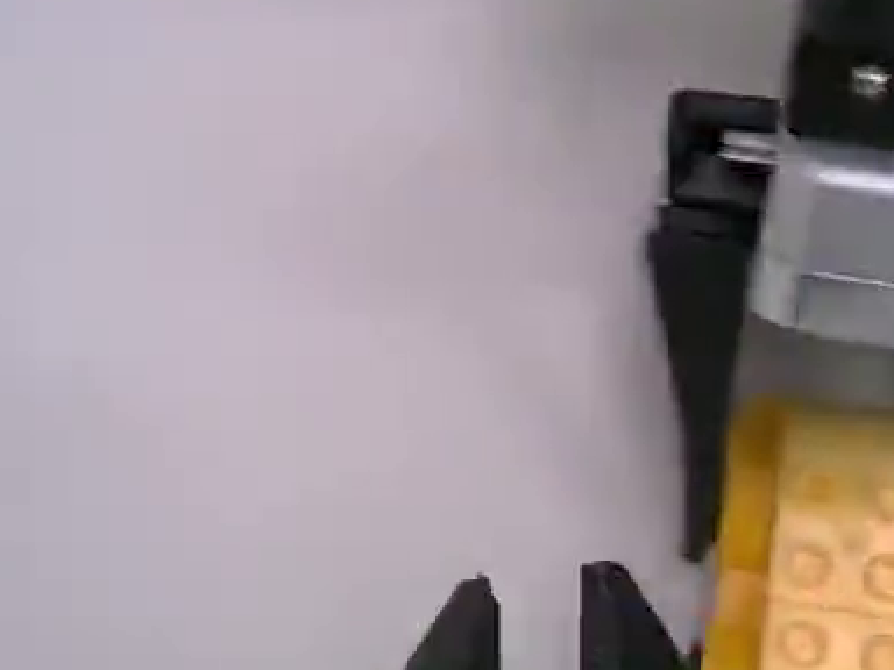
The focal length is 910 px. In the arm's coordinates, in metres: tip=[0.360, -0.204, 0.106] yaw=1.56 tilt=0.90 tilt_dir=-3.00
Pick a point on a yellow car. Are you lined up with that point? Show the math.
Yellow car: at (848, 631)
Spot straight below the gripper: (657, 664)
Error right in the picture ≈ 0.041 m
Error up in the picture ≈ 0.004 m
Picture right, in the arm's axes = (cos(yaw), sin(yaw)) = (cos(1.56), sin(1.56)) = (0.011, 1.000)
Picture up, in the arm's axes = (-sin(yaw), cos(yaw)) = (-1.000, 0.011)
Move = error right * picture right + error up * picture up = 0.041 * (0.011, 1.000) + 0.004 * (-1.000, 0.011) = (-0.004, 0.041) m
Goal = tip + move = (0.360, -0.204) + (-0.004, 0.041) = (0.356, -0.163) m
Distance to move = sqrt((-0.004)^2 + 0.041^2) = 0.041 m
Lined up (within 0.02 m)? 0.041 >= 0.02, so no
